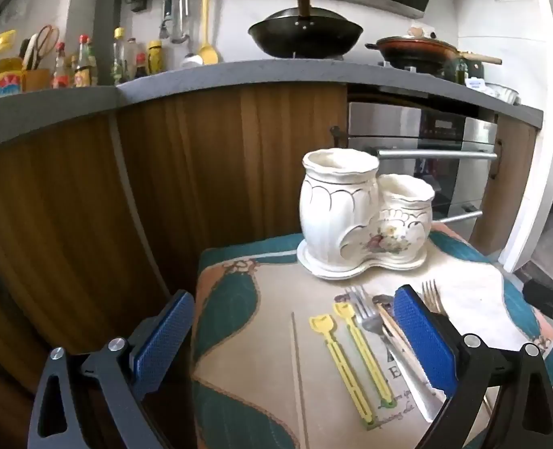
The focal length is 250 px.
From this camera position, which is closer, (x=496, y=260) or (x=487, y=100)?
(x=487, y=100)

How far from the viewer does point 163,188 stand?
472mm

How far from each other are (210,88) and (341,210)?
0.316m

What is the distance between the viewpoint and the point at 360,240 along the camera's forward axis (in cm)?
26.6

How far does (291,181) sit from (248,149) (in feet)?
0.377

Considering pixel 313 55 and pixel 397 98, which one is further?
pixel 313 55

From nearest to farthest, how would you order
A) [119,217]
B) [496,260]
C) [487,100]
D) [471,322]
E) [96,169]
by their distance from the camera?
[471,322] < [96,169] < [119,217] < [487,100] < [496,260]

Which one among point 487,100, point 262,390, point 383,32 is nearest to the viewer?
point 262,390

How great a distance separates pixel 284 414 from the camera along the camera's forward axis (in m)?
0.168

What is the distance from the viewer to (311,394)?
0.184 m

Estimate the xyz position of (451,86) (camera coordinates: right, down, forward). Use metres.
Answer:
(0.424, -0.343, 0.428)

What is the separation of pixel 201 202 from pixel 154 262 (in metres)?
0.200

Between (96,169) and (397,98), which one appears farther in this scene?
(397,98)

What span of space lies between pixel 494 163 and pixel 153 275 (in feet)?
3.658

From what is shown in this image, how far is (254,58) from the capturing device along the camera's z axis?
2.721ft

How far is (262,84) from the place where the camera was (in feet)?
1.335

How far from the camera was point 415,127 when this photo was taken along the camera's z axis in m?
0.503

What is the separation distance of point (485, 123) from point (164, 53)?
3.825 ft

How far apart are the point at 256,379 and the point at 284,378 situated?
2.7 cm

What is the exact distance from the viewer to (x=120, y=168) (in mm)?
419

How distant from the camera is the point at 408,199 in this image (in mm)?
249

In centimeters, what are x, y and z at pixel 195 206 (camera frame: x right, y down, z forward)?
(-17.2, -3.7, 50.5)

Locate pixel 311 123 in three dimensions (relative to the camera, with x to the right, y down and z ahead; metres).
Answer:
(0.068, -0.201, 0.464)
